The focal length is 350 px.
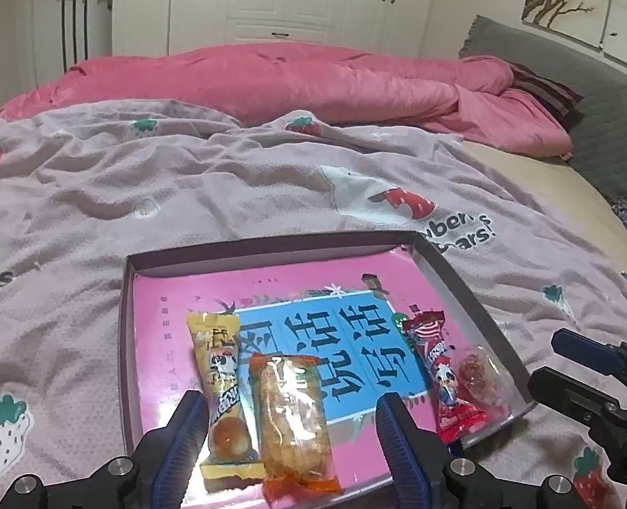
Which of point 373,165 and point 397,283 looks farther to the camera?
point 373,165

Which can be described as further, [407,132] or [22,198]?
[407,132]

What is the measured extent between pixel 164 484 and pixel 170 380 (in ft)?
0.552

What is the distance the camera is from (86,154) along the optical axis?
400 millimetres

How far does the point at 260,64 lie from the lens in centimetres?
73.3

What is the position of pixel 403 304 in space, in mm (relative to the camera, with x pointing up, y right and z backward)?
(-46, 87, -323)

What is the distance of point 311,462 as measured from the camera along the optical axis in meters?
0.168

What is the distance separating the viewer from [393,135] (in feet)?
1.981

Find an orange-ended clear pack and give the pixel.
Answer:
[294,423]

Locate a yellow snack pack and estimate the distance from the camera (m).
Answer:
(222,390), 0.188 m

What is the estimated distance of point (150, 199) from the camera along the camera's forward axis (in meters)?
0.371

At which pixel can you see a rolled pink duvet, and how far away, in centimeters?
(302, 82), 69.0 centimeters

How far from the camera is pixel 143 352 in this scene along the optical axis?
226mm

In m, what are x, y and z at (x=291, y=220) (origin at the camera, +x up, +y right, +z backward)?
(0.039, -0.025, -0.399)

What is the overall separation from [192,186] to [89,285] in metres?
0.182

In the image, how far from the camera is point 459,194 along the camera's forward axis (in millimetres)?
524

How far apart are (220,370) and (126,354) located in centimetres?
7.1

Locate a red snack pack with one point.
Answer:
[445,379]

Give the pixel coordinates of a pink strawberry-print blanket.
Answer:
[77, 194]

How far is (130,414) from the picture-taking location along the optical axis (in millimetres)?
173

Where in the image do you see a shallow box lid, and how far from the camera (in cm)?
(127, 350), 21.0 cm

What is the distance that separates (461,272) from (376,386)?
0.647 feet

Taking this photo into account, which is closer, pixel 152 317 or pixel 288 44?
pixel 152 317
